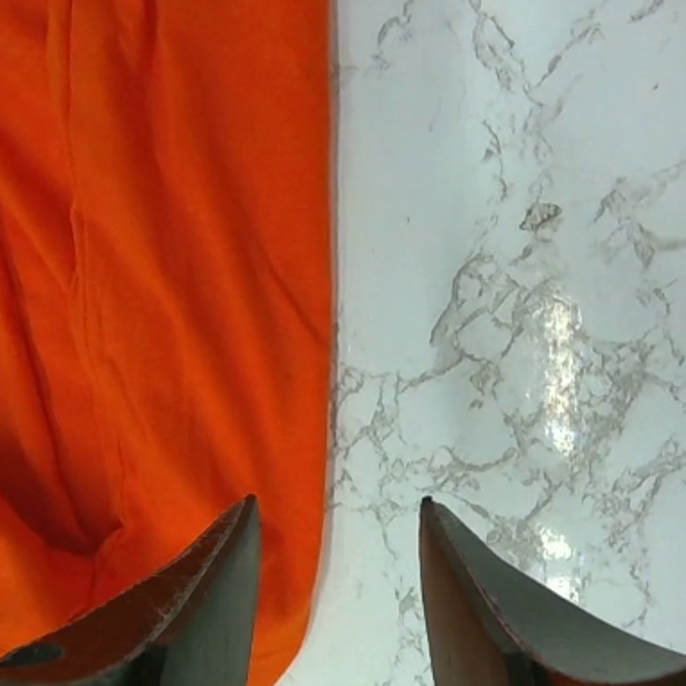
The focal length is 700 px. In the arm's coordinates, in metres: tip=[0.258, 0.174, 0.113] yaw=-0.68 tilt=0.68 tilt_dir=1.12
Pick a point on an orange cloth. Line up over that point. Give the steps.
Orange cloth: pixel (52, 194)
Going straight down, the gripper lands at: (392, 420)
Error right in the image ≈ -0.116 m
Error up in the image ≈ 0.078 m
Image right, in the arm's axes = (cos(yaw), sin(yaw)) = (cos(-0.68), sin(-0.68)) = (0.778, -0.629)
Image up, in the arm's axes = (-sin(yaw), cos(yaw)) = (0.629, 0.778)
Move = error right · image right + error up · image up = -0.116 · (0.778, -0.629) + 0.078 · (0.629, 0.778) = (-0.041, 0.134) m
Target = tip + move = (0.258, 0.174) + (-0.041, 0.134) = (0.217, 0.308) m
Distance to move = √((-0.041)² + 0.134²) = 0.140 m
Lined up already (within 0.02 m)? 0.140 ≥ 0.02, so no
